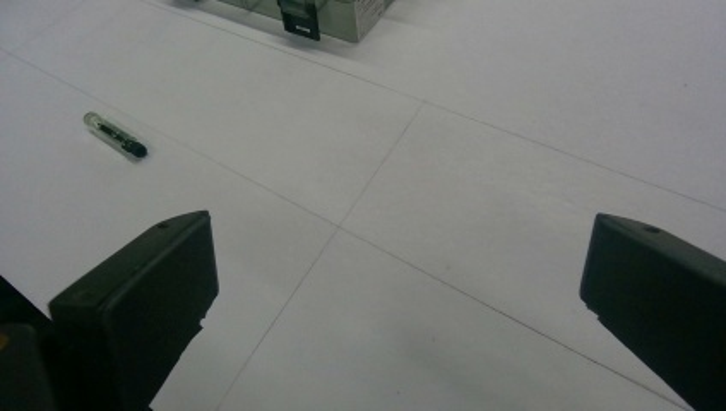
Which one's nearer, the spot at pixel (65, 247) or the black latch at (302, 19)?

the spot at pixel (65, 247)

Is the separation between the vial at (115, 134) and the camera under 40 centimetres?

yes

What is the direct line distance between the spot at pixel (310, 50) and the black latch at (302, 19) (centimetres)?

around 2.0 centimetres

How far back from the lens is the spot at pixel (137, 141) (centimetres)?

around 22.8 centimetres

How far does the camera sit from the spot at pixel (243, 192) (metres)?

around 0.203 metres

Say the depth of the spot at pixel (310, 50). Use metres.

around 0.250 metres

